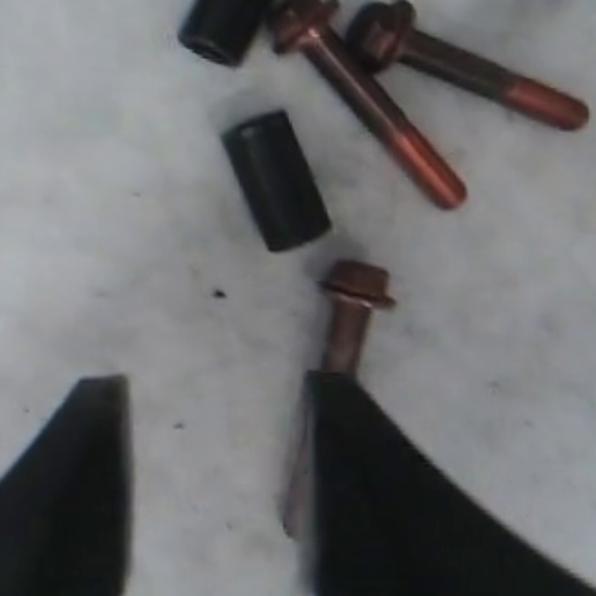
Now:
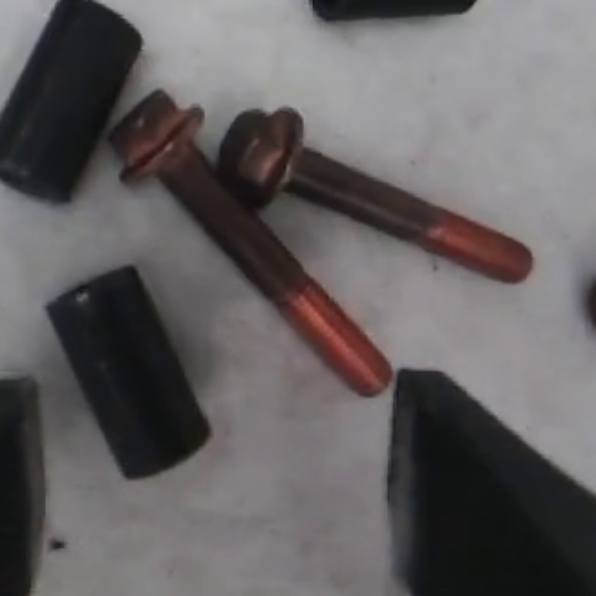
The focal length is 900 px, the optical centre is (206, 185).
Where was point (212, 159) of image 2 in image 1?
[343, 37]
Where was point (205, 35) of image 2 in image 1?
out of view
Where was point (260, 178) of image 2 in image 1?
[378, 53]
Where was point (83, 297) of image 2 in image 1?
[247, 131]
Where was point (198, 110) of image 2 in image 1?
[334, 1]
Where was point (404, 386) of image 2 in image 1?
on the gripper
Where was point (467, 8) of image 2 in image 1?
out of view
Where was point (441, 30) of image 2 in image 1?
out of view
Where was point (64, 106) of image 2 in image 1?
out of view
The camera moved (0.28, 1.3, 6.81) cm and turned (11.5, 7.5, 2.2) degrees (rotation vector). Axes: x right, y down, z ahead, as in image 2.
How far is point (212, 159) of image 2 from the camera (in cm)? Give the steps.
In image 1: (343, 37)
Lens distortion: small
With the camera's turn undone = (343, 37) rotated by (-11.5, -7.5, -2.2) degrees = (221, 217)
Parallax in y = 217 − 159 = 58 px
Pixels from centre = 217 − 185 = 32 px
Depth = (focal length × move down − pixels from centre × move ahead) ÷ parallax = (900 × 1.3 − 32 × 6.81) ÷ 58 = (1170 − 217.92) ÷ 58 = 952.08 ÷ 58 = 16.4 cm
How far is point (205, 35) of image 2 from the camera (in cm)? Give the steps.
In image 1: out of view, so can't triangulate
Depth by eye ≈ 17.6 cm
